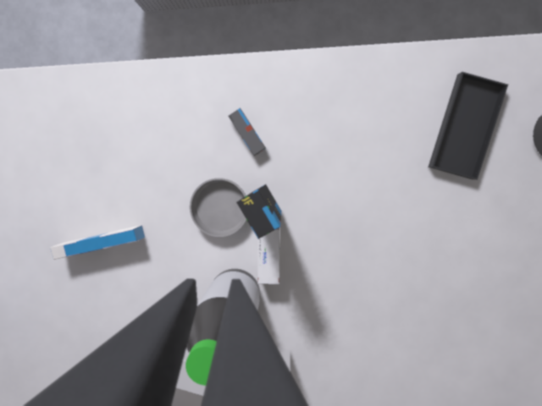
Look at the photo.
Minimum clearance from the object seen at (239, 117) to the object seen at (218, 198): 36 millimetres
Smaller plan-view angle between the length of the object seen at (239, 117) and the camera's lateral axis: 57°
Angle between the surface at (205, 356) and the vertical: 90°
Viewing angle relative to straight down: 5°
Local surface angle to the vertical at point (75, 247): 89°
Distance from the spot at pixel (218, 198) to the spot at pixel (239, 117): 94 millimetres
